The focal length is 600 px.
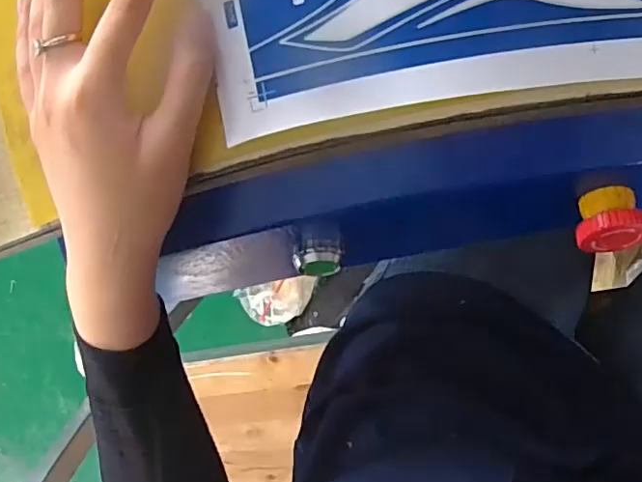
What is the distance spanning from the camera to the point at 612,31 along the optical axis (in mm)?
197

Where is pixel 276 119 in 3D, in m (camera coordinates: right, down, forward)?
(-0.020, -0.049, 0.241)

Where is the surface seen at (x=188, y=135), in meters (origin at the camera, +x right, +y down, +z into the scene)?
(-0.056, -0.043, 0.238)

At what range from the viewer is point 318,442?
1.372ft

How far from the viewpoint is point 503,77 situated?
21.4cm

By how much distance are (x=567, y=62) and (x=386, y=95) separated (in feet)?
0.23

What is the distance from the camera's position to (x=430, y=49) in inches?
8.57

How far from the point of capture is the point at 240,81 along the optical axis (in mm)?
240

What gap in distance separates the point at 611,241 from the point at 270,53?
18.5 centimetres

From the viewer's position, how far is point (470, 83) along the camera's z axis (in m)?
0.22

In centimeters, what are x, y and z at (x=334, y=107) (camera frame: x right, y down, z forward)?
(0.3, -5.3, 23.4)

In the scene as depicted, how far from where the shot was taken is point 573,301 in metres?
0.47

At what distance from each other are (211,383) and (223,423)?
0.06 m

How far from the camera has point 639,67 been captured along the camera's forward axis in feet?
0.65

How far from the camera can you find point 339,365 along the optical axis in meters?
0.47
